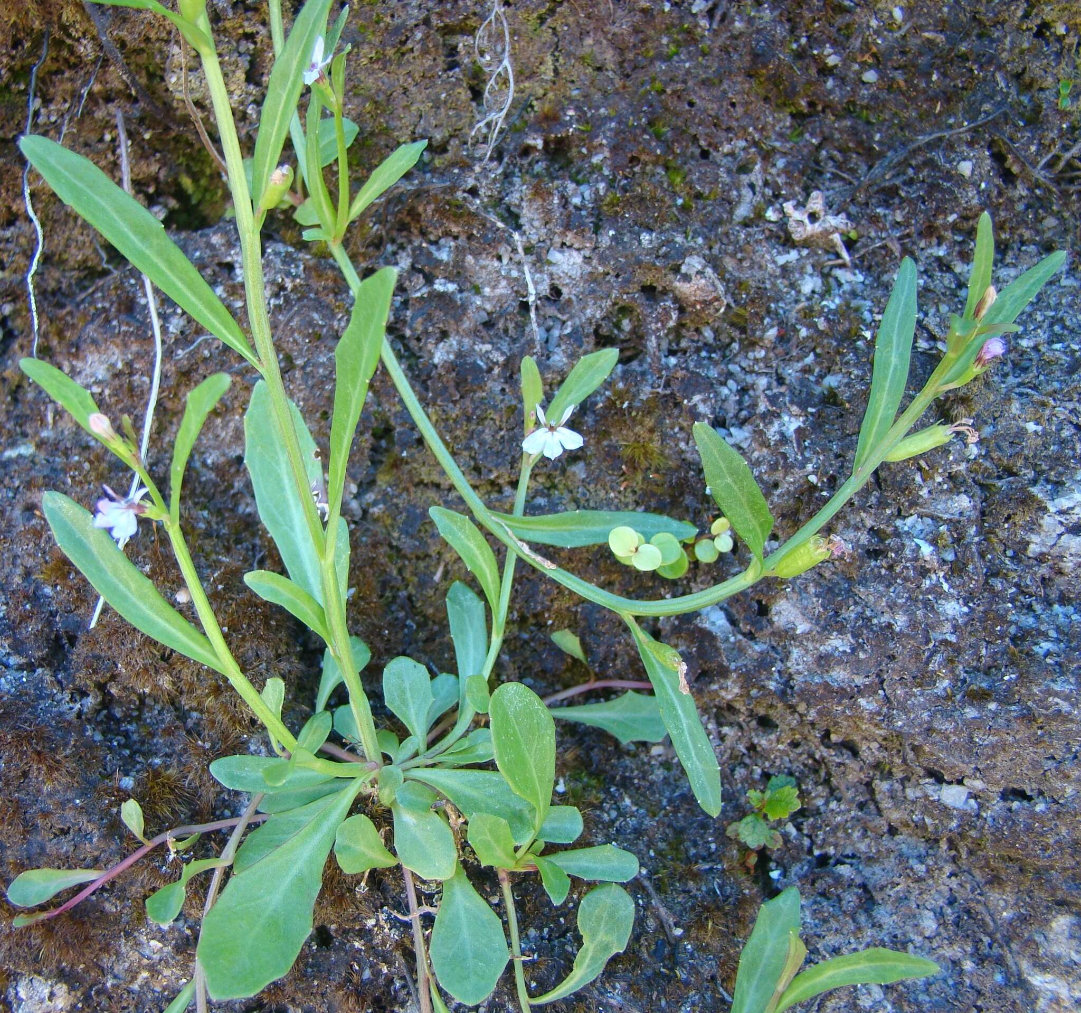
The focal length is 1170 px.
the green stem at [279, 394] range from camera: 156 mm.
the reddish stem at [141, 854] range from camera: 179 mm.
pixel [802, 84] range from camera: 215 mm.
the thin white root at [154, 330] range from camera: 204 mm.
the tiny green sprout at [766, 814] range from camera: 197 mm.
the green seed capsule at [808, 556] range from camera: 172 mm.
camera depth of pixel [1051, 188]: 216 mm.
